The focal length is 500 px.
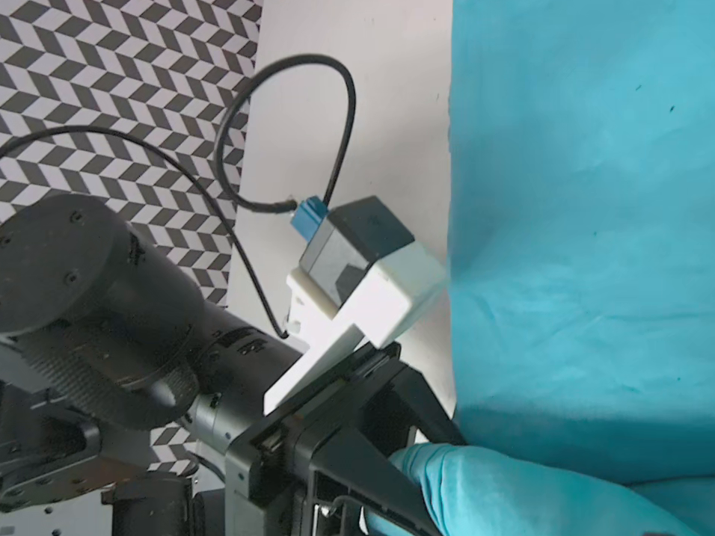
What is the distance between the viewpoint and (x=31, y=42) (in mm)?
633

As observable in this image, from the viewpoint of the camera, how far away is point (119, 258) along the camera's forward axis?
0.222m

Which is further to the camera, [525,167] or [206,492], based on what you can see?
[206,492]

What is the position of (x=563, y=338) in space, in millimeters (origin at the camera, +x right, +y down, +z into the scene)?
(88, 28, 199)

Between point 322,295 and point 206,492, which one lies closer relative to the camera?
point 322,295

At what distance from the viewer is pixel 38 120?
65.0cm

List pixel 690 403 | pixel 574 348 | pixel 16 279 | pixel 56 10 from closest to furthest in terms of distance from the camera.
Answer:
pixel 690 403 → pixel 574 348 → pixel 16 279 → pixel 56 10

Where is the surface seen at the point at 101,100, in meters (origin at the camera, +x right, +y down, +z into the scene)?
(-0.300, -0.189, 0.672)

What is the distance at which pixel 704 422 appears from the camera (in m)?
0.151

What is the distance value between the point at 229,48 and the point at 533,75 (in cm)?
58.2

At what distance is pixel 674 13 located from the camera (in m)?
0.166

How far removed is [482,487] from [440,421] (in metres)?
0.061

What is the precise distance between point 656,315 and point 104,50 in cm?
68.9

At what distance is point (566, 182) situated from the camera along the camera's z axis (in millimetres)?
205

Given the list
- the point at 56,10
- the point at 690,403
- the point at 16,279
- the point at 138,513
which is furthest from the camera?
the point at 56,10

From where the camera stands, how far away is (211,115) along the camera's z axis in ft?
2.373

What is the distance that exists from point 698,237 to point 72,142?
693 millimetres

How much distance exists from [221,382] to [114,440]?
0.077 m

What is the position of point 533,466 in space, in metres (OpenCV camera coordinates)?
(0.063, 0.066, 0.170)

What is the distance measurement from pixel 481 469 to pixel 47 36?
67.8cm

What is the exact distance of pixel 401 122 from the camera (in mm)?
374

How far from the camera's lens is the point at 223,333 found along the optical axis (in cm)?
26.3

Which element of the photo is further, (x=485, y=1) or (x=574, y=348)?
(x=485, y=1)
